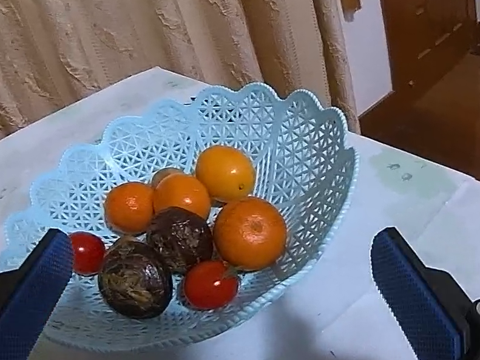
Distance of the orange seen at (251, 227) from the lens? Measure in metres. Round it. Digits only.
0.18

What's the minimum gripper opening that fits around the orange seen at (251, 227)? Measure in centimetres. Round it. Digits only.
4

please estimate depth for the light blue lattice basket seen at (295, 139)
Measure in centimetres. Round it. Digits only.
24

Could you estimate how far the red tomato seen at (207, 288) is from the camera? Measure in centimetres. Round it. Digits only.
17

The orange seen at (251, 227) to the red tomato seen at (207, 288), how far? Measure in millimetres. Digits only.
37

